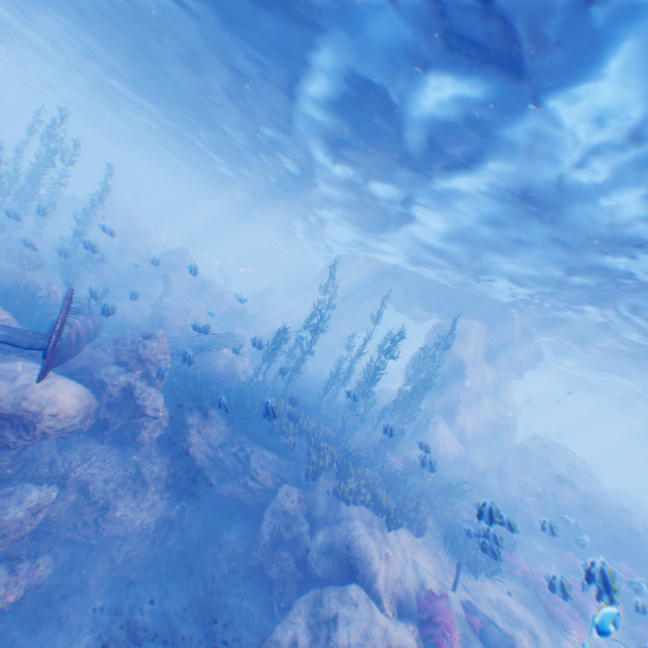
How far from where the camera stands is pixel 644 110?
693cm

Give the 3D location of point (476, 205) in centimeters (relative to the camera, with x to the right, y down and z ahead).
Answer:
(645, -503, 1371)

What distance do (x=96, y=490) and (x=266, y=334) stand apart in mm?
19135

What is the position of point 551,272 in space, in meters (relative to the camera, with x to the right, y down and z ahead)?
(11.14, -2.51, 15.88)

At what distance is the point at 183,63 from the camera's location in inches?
605

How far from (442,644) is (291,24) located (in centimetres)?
1725

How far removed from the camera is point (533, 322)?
2483 cm

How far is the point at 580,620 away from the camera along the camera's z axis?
11.8 meters

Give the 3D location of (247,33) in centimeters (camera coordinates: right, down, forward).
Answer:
(-263, -999, 1116)

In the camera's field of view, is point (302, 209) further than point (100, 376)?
Yes

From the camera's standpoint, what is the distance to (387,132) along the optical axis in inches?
481

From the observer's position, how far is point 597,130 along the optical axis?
7.87 m

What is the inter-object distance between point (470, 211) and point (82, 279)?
21.9 m

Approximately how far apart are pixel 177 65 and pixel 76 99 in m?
29.8

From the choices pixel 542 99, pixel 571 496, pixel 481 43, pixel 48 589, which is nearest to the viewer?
pixel 481 43

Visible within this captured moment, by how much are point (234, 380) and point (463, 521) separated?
12.5m

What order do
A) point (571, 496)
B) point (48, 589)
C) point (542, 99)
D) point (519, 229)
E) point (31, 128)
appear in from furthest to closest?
1. point (31, 128)
2. point (571, 496)
3. point (519, 229)
4. point (48, 589)
5. point (542, 99)

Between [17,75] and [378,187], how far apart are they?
169 feet

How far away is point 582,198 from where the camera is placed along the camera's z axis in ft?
33.6

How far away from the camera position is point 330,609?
24.1 feet

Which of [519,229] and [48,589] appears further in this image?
[519,229]

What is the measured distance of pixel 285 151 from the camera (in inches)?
744

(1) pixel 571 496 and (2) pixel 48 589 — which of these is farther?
(1) pixel 571 496
